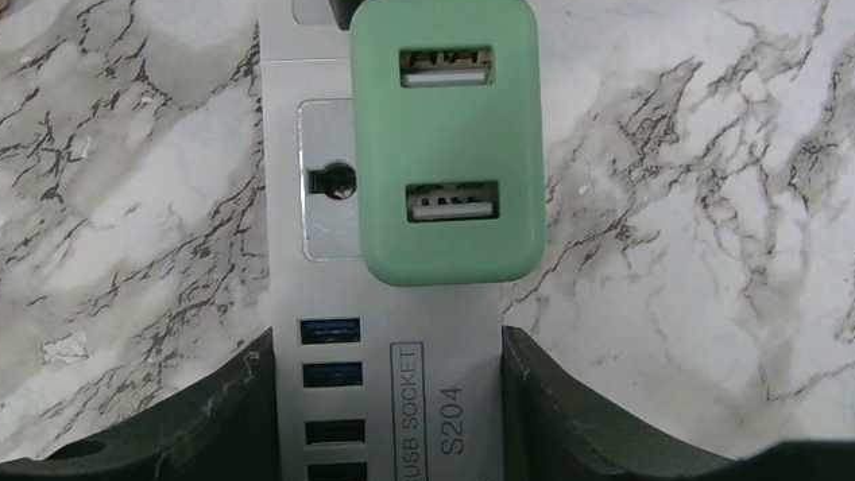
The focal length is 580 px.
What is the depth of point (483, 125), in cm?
8.3
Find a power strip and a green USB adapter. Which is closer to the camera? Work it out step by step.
Power strip: at (387, 352), depth ≈ 12.4 cm
Green USB adapter: at (444, 42), depth ≈ 8.3 cm
Compare the depths: 8.3 < 12.4
Closer: green USB adapter
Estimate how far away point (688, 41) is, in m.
0.194
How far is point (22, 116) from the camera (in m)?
0.161
